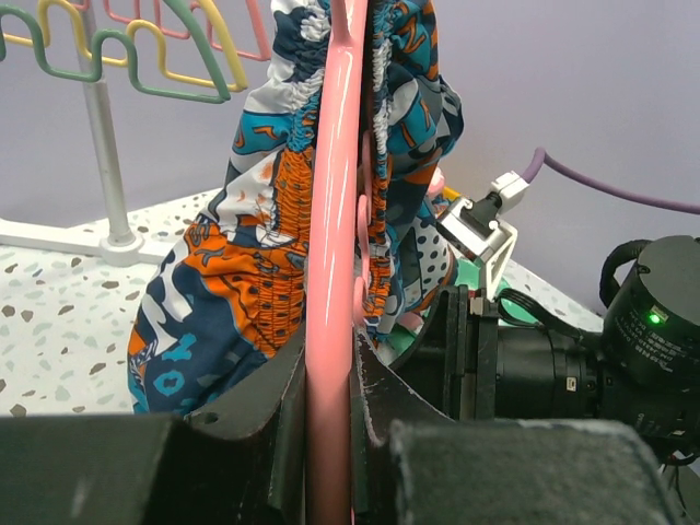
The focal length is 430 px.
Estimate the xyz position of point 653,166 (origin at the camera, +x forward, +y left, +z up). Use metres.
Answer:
(0.650, -0.457, 0.153)

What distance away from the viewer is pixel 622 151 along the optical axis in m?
0.67

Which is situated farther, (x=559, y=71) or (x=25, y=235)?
(x=559, y=71)

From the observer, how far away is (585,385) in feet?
0.75

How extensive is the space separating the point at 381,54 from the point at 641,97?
0.66 m

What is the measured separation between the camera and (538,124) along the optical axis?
0.75 m

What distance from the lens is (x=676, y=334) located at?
0.18 metres

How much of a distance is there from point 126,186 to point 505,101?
683 millimetres

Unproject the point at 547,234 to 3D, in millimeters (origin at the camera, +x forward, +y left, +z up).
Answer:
(805, -361, 60)

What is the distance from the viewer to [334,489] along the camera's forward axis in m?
0.10

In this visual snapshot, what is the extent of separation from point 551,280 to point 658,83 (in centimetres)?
37.0

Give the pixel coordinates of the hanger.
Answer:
[333,164]

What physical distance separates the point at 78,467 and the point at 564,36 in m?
0.83

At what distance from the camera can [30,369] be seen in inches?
18.35

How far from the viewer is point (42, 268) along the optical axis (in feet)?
1.89

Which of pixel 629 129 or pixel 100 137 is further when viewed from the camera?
pixel 629 129

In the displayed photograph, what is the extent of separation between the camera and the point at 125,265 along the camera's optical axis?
0.61 meters

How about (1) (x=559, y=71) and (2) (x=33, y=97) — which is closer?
(2) (x=33, y=97)
